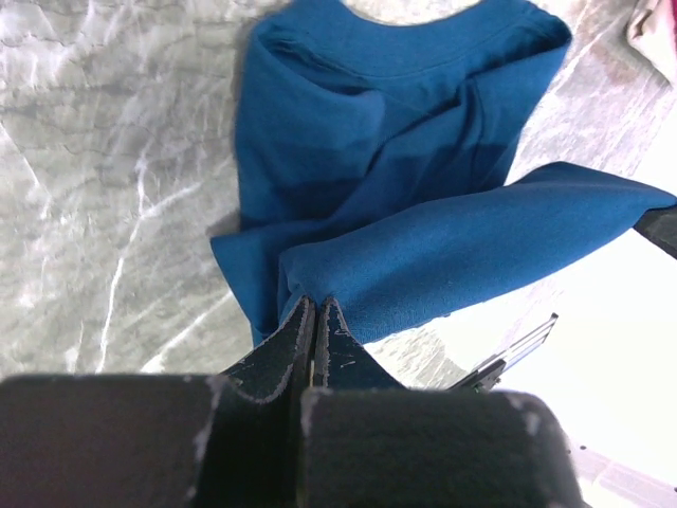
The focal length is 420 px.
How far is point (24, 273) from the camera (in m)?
0.159
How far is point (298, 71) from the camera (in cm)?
18.1
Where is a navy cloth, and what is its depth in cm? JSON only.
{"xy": [377, 131], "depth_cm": 21.8}
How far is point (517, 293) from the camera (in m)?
0.570
